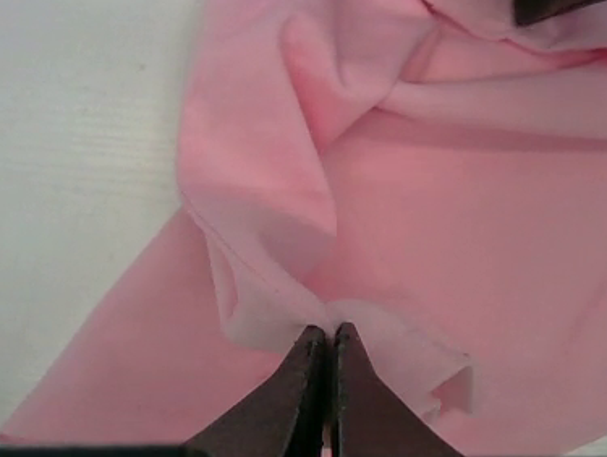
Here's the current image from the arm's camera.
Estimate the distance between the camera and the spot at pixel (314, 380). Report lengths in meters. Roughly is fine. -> About 0.11 m from the camera.
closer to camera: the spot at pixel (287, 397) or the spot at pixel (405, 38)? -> the spot at pixel (287, 397)
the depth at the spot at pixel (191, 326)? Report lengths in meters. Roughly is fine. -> Maybe 0.28 m.
